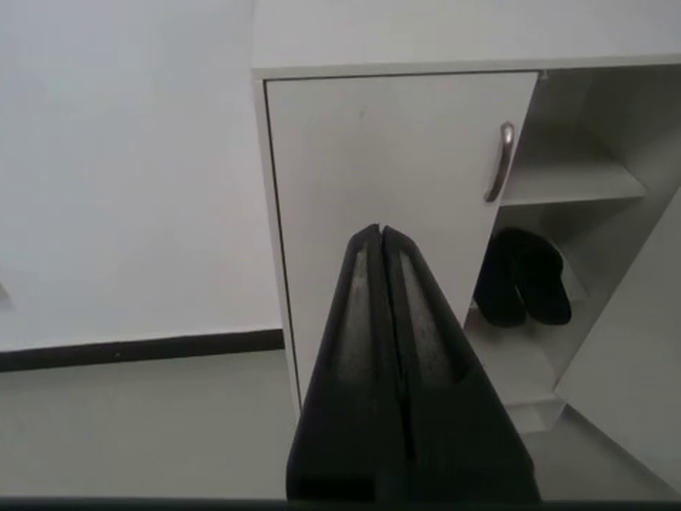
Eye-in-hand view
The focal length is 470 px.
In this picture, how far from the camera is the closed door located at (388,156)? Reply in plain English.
The depth is 42.8 cm.
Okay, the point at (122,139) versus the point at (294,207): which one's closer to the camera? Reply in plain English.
The point at (294,207), it seems.
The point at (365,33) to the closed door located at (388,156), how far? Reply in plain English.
Approximately 10.9 cm.
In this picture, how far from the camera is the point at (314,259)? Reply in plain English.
Depth: 50.0 cm.
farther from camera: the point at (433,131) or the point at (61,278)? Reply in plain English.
Looks like the point at (61,278).
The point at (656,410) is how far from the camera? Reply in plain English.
Estimated at 67.7 cm.
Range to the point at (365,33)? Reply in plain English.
It's 41.1 cm away.
